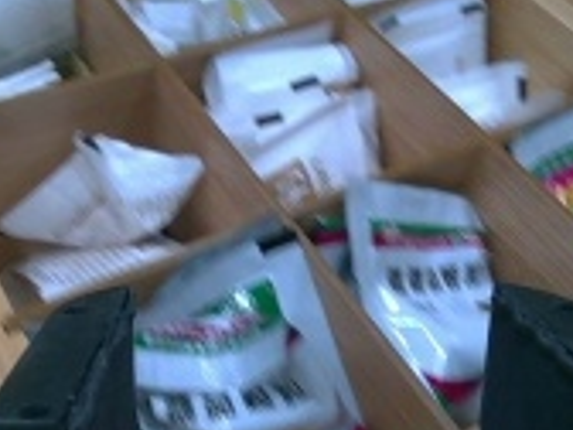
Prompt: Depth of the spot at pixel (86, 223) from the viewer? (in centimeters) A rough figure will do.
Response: ~22 centimeters

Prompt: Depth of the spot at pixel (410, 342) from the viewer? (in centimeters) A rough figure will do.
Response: ~18 centimeters

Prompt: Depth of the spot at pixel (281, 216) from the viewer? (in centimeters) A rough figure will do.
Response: ~18 centimeters

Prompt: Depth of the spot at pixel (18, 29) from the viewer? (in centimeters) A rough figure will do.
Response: ~25 centimeters

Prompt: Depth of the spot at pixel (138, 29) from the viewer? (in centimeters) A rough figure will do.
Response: ~23 centimeters

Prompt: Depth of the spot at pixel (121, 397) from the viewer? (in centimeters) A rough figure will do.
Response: ~9 centimeters

